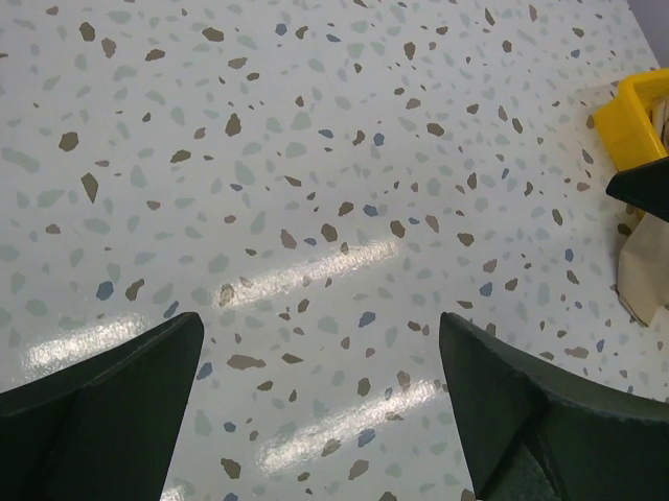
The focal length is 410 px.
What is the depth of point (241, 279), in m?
0.357
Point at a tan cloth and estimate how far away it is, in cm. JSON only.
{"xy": [644, 255], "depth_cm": 46.3}
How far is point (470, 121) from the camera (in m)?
0.467
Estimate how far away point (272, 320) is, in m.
0.356
